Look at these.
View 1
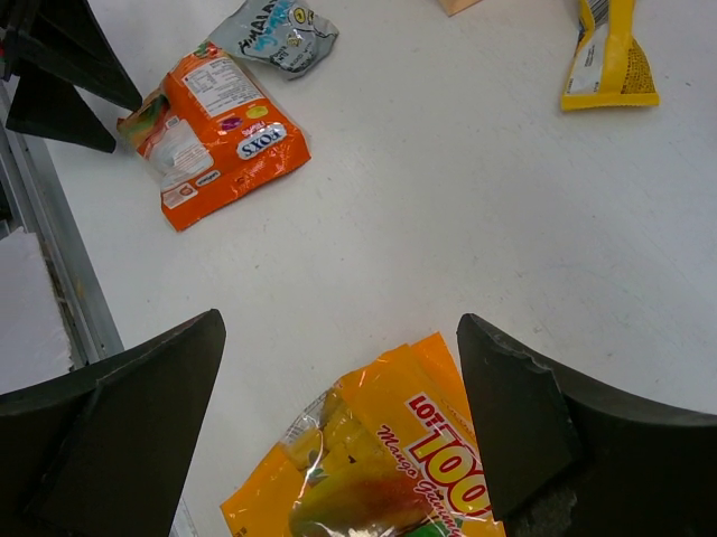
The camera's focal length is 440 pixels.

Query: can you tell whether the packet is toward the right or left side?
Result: Left
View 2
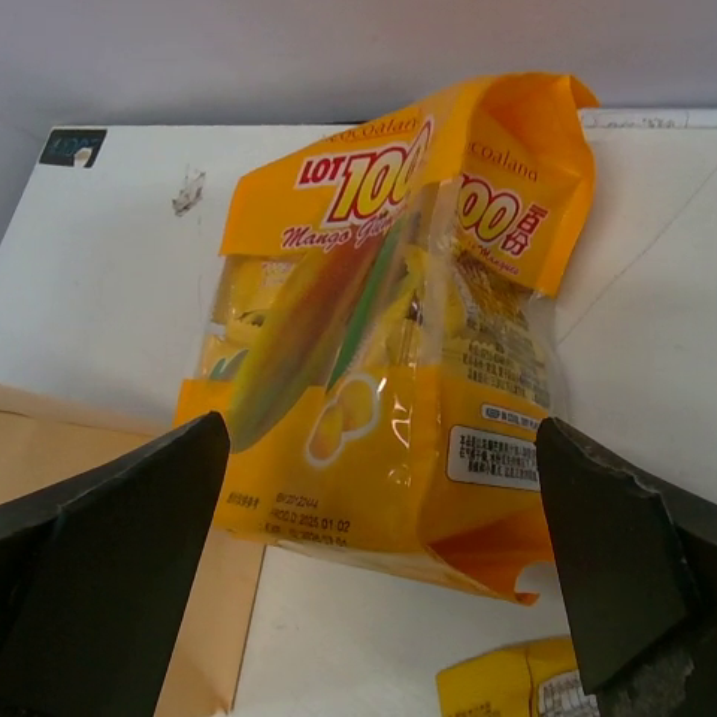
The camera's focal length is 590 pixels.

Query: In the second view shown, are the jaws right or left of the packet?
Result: Left
